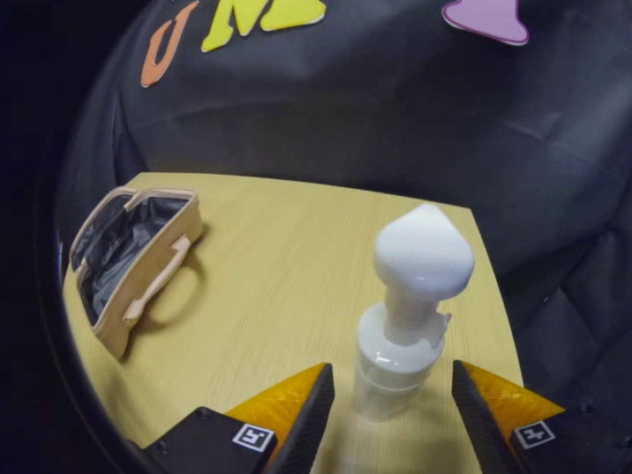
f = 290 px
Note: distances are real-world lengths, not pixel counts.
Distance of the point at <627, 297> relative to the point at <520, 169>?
46.3 cm
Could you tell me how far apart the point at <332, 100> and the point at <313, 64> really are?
10.2 cm
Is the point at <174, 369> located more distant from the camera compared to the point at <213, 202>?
no
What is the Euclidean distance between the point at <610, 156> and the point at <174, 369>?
92.0 cm
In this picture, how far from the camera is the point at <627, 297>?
37.2 cm
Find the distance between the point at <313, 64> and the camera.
51.0 cm
